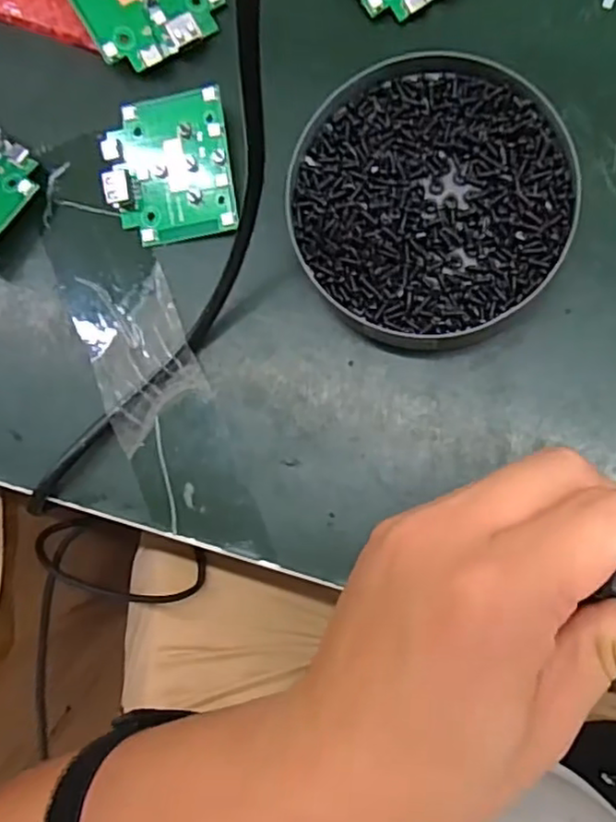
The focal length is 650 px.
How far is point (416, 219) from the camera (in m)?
0.257
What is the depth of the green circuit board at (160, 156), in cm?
28.0
